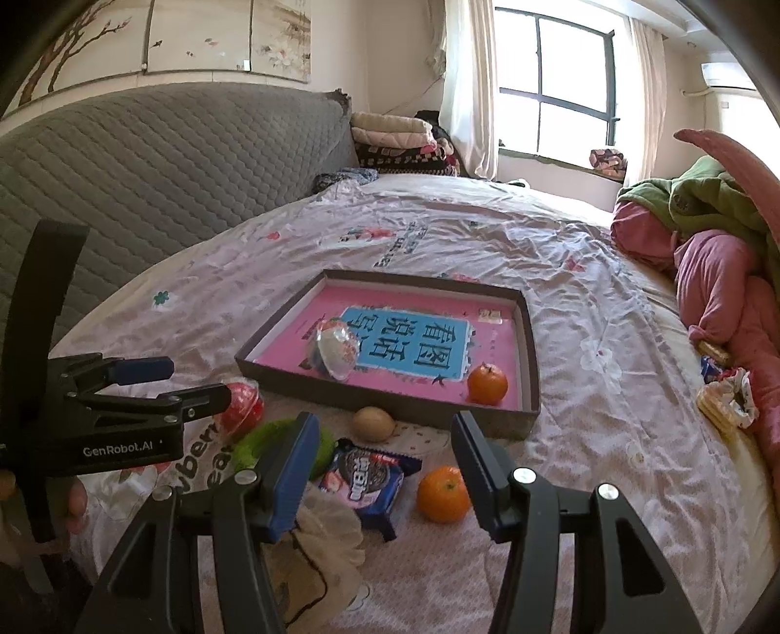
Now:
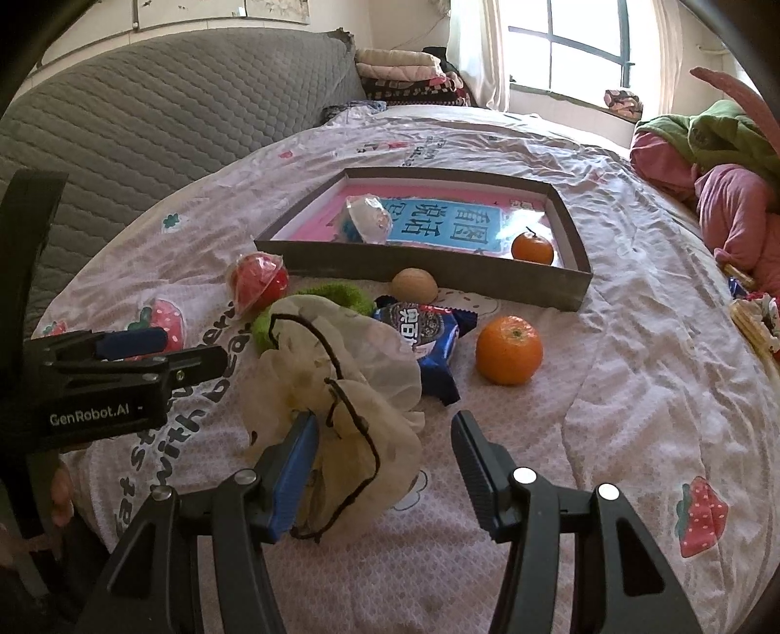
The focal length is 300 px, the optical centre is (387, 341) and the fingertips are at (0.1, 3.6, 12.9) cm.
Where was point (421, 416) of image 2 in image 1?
[362, 554]
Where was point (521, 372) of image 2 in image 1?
[452, 515]
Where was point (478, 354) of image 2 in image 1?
[418, 496]
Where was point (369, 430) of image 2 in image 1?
[320, 568]
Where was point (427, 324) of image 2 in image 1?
[376, 472]
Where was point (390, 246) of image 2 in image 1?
[355, 378]
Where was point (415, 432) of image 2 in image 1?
[355, 566]
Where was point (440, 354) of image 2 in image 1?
[383, 503]
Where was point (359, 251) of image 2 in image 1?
[326, 385]
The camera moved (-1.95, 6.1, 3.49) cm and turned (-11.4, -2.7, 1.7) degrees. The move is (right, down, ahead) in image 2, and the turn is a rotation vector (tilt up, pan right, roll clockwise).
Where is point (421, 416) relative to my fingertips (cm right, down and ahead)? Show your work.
In image 1: (362, 554)
Lens distortion: too large to triangulate
Estimated depth: about 13.1 cm
Right of the camera = (x - centre x) * depth / focal length = (421 - 387) * 13.1 / 300 = 1.5 cm
Down from the camera = (y - centre y) * depth / focal length = (416 - 341) * 13.1 / 300 = 3.3 cm
Offset = (right, down, depth) - fingertips = (1.5, 3.3, 13.1) - (0.1, 3.6, 12.9) = (1.4, -0.3, 0.2) cm
Is that point where the fingertips would close? yes
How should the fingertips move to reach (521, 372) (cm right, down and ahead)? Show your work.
In image 1: (452, 515)
Lens distortion: too large to triangulate
Estimated depth: about 15.1 cm
Right of the camera: about 7.3 cm
Down from the camera: about 1.7 cm
Offset = (right, down, depth) - fingertips = (7.3, 1.7, 15.1) - (0.1, 3.6, 12.9) = (7.2, -1.9, 2.2) cm
Is that point where the fingertips would close? no
